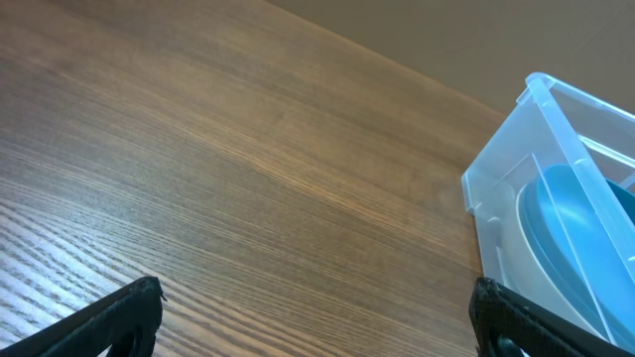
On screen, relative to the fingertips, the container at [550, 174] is higher.
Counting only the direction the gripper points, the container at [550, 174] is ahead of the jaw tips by 0.169 meters.
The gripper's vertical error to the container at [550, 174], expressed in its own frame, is 0.040 meters down.
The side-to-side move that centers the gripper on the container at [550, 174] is 0.192 meters to the right.
